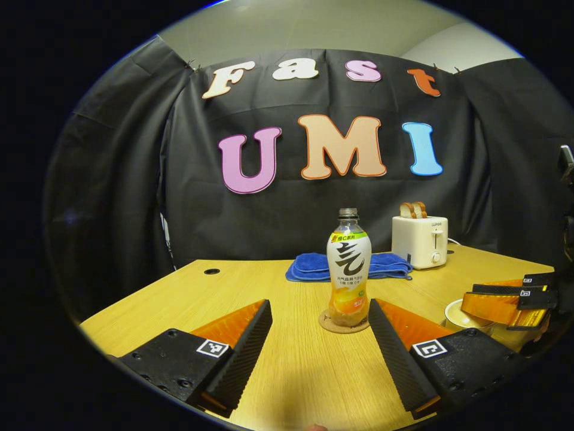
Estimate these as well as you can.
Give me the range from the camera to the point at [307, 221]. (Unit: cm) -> 73 cm.
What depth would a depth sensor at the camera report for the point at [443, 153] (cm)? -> 64 cm.
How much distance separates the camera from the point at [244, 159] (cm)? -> 75 cm.
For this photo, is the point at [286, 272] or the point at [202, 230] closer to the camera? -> The point at [286, 272].
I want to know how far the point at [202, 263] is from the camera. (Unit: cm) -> 69 cm.
